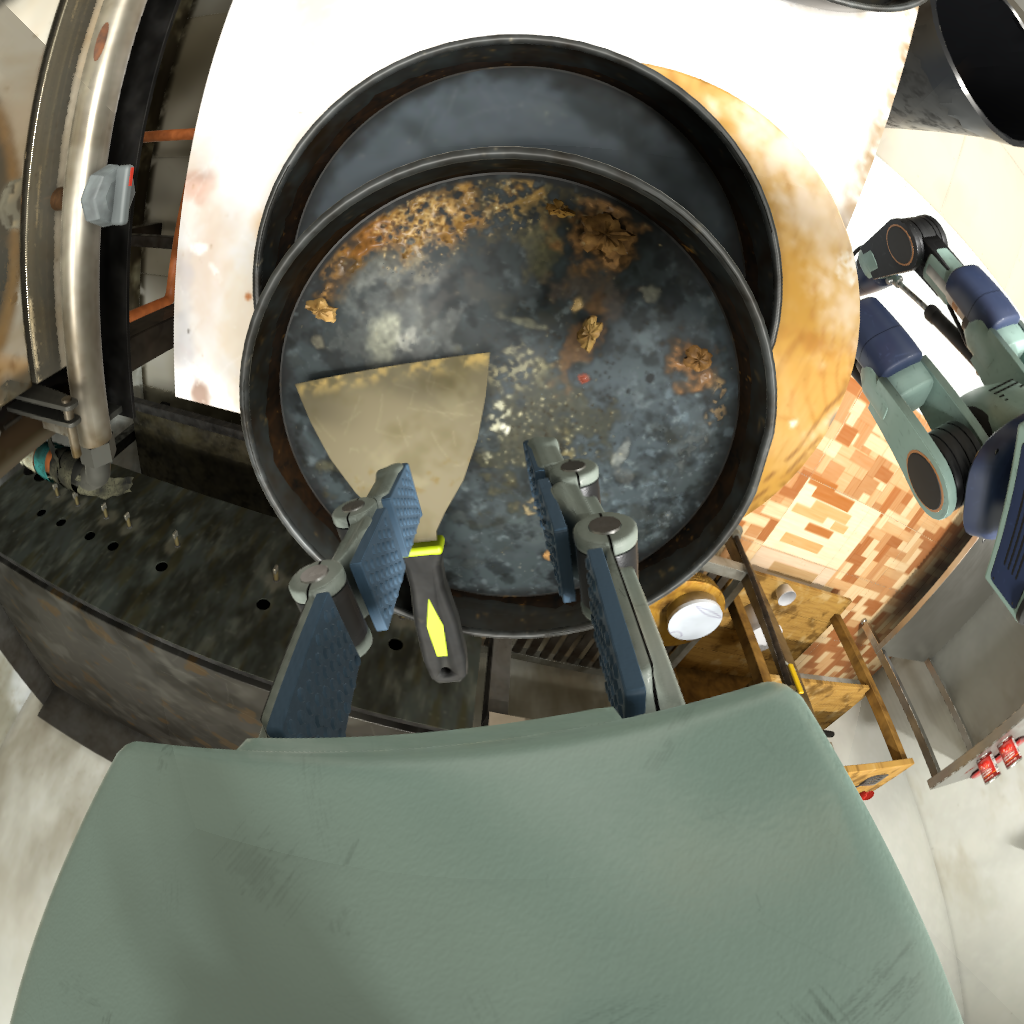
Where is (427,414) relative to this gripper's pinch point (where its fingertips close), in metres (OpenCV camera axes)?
(-0.034, -0.053, 0.098)

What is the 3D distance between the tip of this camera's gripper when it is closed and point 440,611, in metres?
0.162

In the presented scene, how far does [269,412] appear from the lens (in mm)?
267

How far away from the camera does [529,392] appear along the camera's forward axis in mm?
270

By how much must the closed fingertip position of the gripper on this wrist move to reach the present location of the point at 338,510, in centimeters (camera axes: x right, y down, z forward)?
(-4.3, 0.4, -2.0)

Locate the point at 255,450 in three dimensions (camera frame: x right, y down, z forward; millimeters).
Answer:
(-159, -38, 259)

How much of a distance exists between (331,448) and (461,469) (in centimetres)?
8.3

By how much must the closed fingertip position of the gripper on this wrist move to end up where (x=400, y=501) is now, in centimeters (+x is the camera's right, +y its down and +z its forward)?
(-2.4, 0.0, -0.7)

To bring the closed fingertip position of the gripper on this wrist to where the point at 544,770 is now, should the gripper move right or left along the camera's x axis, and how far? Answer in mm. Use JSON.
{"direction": "right", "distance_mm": 19}

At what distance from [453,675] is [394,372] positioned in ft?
0.719

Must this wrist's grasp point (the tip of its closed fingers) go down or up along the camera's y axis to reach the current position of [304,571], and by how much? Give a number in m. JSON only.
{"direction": "down", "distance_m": 0.020}

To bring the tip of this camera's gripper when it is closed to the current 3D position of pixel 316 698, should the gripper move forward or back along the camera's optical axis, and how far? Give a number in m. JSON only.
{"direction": "back", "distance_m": 0.083}

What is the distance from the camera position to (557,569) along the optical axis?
124 millimetres

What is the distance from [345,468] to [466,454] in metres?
0.077

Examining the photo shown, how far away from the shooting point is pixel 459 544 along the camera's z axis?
0.341 m

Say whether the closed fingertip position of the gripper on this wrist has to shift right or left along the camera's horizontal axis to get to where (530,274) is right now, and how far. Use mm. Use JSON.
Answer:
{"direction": "right", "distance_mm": 25}

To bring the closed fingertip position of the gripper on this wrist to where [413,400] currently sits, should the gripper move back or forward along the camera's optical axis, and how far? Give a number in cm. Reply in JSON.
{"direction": "forward", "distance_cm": 9.4}

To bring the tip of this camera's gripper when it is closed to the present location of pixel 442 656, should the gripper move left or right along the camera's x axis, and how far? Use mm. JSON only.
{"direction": "left", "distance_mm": 35}

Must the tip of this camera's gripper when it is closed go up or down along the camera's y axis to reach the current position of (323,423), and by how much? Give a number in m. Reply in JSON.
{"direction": "up", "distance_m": 0.050}

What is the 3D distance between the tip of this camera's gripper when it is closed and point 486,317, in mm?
128
